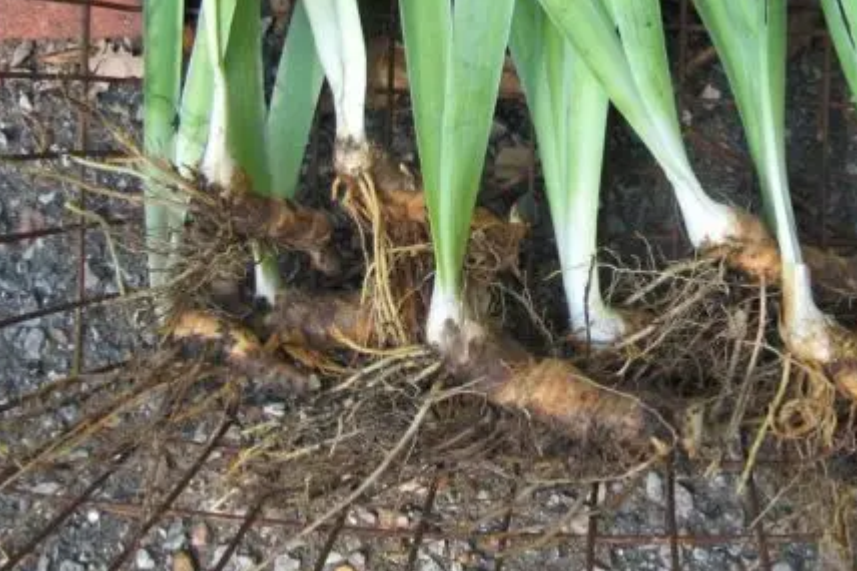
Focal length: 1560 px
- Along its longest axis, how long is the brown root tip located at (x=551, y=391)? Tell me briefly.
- The real-world length of the brown root tip located at (x=551, y=391) comes to approximately 117mm.
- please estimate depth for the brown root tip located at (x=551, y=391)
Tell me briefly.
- The range from the camera to the brown root tip located at (x=551, y=391) is 725mm.
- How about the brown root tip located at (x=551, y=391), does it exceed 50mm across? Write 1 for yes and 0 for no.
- 0
